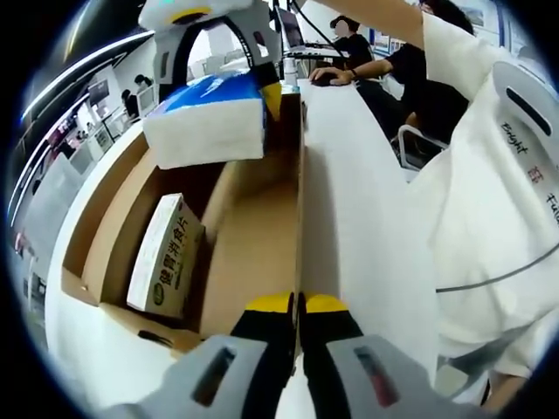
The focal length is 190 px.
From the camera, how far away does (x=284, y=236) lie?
0.201m

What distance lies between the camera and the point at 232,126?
11.5 centimetres

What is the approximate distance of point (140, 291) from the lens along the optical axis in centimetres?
10.4

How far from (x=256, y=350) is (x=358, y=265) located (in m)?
0.150

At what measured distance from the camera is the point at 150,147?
11.3 cm

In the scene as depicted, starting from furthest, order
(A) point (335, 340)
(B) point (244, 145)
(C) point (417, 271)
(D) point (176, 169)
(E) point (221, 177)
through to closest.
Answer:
(E) point (221, 177) → (D) point (176, 169) → (C) point (417, 271) → (B) point (244, 145) → (A) point (335, 340)

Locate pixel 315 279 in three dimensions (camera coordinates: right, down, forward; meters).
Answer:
(0.028, 0.066, 0.173)

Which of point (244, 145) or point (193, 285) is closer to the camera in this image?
point (244, 145)

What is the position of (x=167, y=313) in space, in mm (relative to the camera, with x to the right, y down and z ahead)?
(-110, 92, 123)

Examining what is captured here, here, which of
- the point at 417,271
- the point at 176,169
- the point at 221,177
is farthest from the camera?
the point at 221,177

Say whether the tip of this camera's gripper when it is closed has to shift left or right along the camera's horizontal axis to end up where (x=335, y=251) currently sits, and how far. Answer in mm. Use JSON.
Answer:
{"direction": "right", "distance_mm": 53}

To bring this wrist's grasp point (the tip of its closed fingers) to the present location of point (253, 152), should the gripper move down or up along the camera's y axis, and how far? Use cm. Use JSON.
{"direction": "up", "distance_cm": 9.7}

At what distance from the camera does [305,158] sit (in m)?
0.278

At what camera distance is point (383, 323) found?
0.449 ft

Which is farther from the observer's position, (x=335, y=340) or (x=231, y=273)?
(x=231, y=273)

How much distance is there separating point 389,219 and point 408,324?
0.127 metres

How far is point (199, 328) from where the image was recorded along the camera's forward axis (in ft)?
0.470

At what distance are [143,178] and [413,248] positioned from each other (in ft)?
1.018

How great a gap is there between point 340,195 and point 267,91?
0.152 m

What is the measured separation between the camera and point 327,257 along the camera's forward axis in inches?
7.26

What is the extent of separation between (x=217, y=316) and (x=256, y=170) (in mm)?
203

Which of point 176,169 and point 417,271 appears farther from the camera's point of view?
point 176,169

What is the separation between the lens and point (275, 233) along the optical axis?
20.4 cm

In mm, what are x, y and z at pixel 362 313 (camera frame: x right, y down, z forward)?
(72, 96, 147)

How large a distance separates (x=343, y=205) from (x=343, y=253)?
0.209 ft

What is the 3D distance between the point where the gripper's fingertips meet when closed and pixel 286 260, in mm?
60

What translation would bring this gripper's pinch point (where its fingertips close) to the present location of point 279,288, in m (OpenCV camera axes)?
(-0.005, 0.022, 0.043)
